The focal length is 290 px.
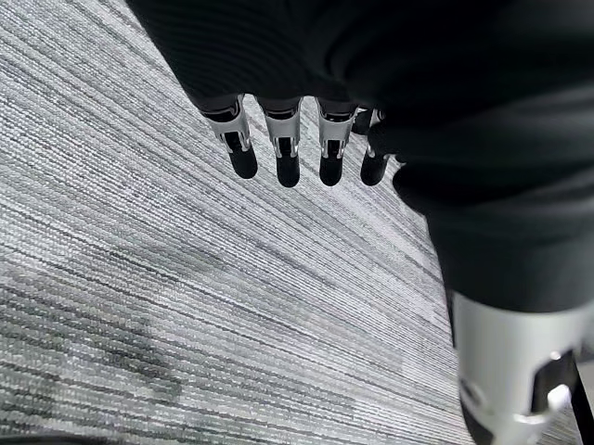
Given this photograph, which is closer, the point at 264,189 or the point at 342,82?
the point at 342,82

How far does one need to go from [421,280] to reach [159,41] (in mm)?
623

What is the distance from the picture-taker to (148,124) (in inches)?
12.03

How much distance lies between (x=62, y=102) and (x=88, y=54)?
72 mm

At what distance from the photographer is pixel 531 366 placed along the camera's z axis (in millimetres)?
64

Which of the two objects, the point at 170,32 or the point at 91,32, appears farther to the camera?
the point at 91,32

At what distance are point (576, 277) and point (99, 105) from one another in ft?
1.17

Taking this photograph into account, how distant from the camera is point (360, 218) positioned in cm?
53.6

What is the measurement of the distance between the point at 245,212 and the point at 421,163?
0.31 meters

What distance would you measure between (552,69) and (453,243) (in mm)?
33

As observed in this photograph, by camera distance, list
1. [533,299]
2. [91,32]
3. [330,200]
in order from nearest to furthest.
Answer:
1. [533,299]
2. [91,32]
3. [330,200]

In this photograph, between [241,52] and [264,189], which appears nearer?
[241,52]

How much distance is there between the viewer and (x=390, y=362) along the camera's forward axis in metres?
0.44

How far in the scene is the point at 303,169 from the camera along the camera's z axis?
0.47m

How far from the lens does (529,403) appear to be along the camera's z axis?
0.07 meters

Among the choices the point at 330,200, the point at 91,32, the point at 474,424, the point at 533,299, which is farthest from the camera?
the point at 330,200

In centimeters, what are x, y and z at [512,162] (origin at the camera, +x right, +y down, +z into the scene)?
(3.4, -1.3, 4.8)

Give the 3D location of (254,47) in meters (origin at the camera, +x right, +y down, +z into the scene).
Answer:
(-0.012, -0.046, 0.070)

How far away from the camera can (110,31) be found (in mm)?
315

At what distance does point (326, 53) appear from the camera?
0.202 feet

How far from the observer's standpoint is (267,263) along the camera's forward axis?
34.6 cm

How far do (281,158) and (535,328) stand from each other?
145 millimetres

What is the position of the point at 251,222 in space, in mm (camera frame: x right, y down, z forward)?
(-64, -21, 352)
